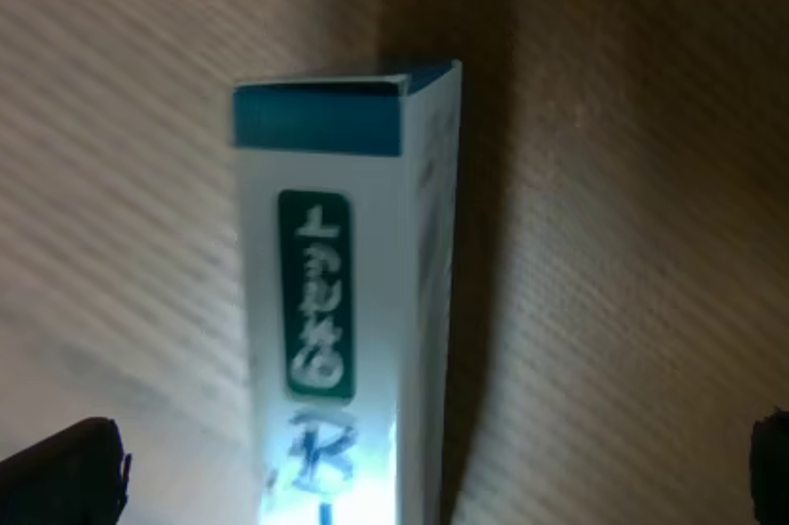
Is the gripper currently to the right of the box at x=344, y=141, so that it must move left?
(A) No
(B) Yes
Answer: (B)
